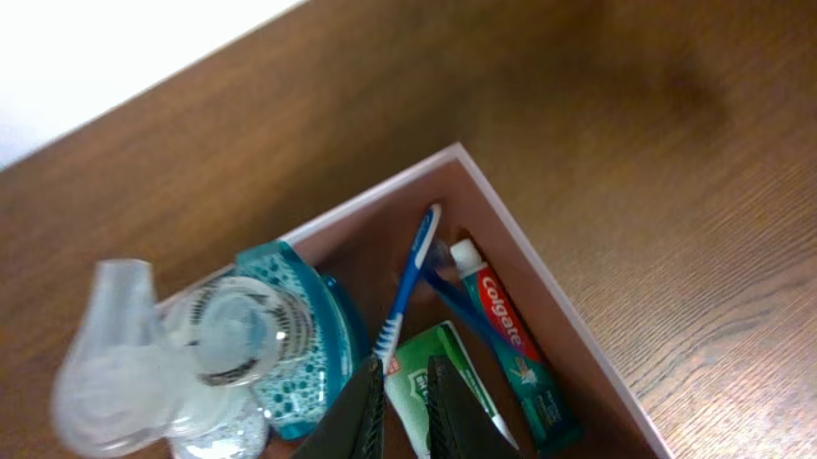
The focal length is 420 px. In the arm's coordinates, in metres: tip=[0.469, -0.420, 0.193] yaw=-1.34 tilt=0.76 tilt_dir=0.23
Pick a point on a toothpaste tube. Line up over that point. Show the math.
Toothpaste tube: at (552, 421)
Where the gripper would land: (407, 367)
Gap right in the picture ≈ 0.091 m
Gap up in the picture ≈ -0.032 m
Picture right, in the arm's axes = (cos(yaw), sin(yaw)) = (cos(-1.34), sin(-1.34)) = (0.229, -0.973)
Picture up, in the arm's axes = (-sin(yaw), cos(yaw)) = (0.973, 0.229)
Move = gap right * picture right + gap up * picture up = 0.091 * (0.229, -0.973) + (-0.032) * (0.973, 0.229) = (-0.010, -0.096) m
Target = tip + move = (0.469, -0.420) + (-0.010, -0.096) = (0.459, -0.516) m
Distance to move = sqrt((-0.010)^2 + (-0.096)^2) = 0.097 m
Lined up before moving (within 0.02 m)? 0.097 >= 0.02, so no
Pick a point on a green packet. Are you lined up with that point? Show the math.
Green packet: at (438, 342)
Where the gripper would land: (407, 367)
Gap right in the picture ≈ 0.019 m
Gap up in the picture ≈ 0.015 m
Picture right, in the arm's axes = (cos(yaw), sin(yaw)) = (cos(-1.34), sin(-1.34)) = (0.229, -0.973)
Picture up, in the arm's axes = (-sin(yaw), cos(yaw)) = (0.973, 0.229)
Move = gap right * picture right + gap up * picture up = 0.019 * (0.229, -0.973) + 0.015 * (0.973, 0.229) = (0.019, -0.015) m
Target = tip + move = (0.469, -0.420) + (0.019, -0.015) = (0.488, -0.435) m
Distance to move = sqrt(0.019^2 + (-0.015)^2) = 0.024 m
Lined up (within 0.02 m)? 0.024 >= 0.02, so no
